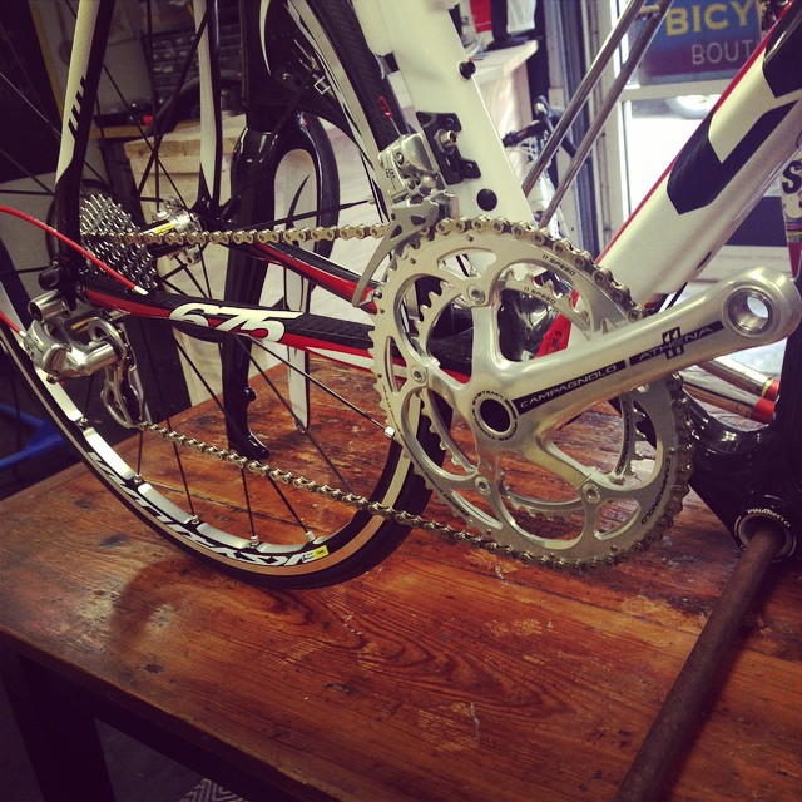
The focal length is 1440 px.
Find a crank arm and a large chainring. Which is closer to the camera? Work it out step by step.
Crank arm: pixel (654, 347), depth ≈ 73.7 cm
Large chainring: pixel (475, 412), depth ≈ 81.7 cm
Depths: 73.7 < 81.7
Closer: crank arm
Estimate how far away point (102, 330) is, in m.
1.006
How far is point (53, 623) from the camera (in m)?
1.023
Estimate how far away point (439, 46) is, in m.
0.817
